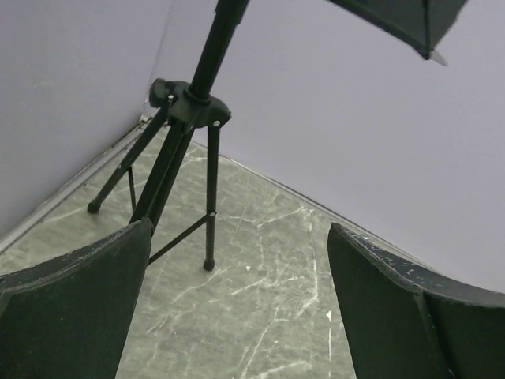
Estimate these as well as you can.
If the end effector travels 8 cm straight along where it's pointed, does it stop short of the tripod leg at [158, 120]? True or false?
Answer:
true
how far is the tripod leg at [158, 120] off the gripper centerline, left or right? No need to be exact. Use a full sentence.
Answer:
The TCP must translate sideways to align with the tripod leg at [158, 120], by 9 cm to the left.
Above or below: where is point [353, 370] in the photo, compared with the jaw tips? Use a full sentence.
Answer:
In the photo, point [353, 370] is below the jaw tips.
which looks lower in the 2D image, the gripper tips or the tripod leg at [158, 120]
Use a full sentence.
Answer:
In the 2D image, the gripper tips appear lower than the tripod leg at [158, 120].
